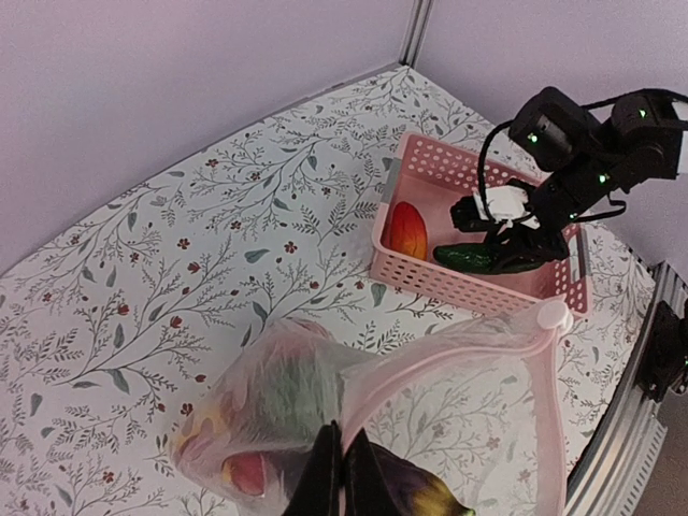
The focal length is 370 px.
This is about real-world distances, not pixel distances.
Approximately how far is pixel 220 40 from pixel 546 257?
50.4 centimetres

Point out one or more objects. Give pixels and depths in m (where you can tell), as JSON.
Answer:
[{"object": "zipper", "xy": [462, 346]}, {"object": "eggplant", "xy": [414, 498], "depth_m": 0.165}]

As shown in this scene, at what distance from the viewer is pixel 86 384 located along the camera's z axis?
1.115ft

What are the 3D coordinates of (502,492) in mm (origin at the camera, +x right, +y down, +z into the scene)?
(187, 276, 332)

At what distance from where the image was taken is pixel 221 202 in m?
0.49

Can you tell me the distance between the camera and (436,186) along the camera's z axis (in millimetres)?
550

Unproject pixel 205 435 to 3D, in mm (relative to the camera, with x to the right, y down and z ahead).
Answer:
(-127, 172, 301)

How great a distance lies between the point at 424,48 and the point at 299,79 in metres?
0.34

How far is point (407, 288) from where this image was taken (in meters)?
0.45

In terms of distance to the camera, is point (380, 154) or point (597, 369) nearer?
point (597, 369)

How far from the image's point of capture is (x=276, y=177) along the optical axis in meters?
0.52

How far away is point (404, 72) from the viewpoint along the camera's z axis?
72.3 cm

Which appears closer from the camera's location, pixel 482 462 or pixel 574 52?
pixel 482 462

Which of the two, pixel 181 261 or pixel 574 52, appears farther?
pixel 574 52

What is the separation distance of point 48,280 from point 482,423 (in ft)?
1.94

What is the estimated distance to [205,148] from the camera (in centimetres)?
54.0

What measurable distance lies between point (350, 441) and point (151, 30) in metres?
0.48

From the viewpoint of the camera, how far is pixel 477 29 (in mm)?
615
